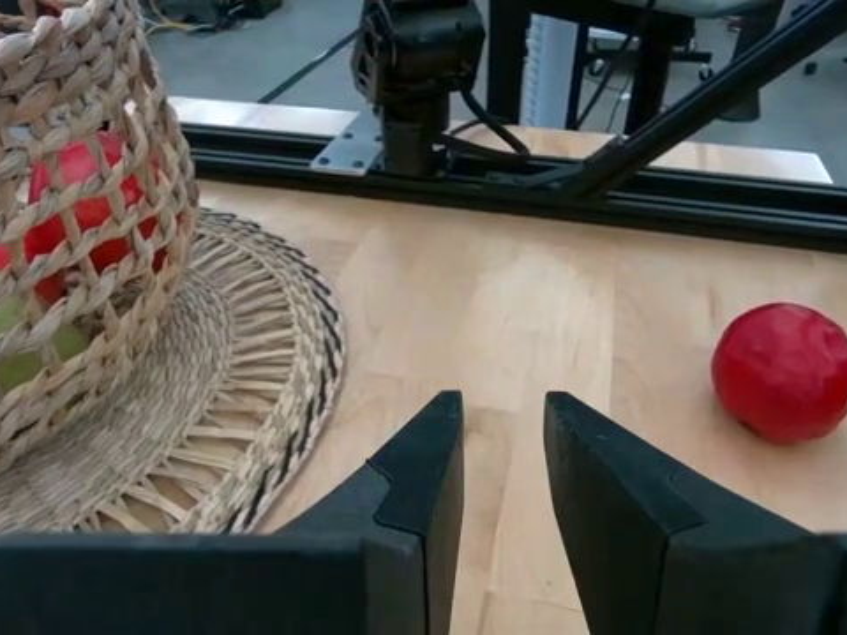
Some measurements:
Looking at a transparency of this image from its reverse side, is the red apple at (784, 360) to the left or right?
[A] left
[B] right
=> [A]
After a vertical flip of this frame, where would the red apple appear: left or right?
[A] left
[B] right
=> [B]
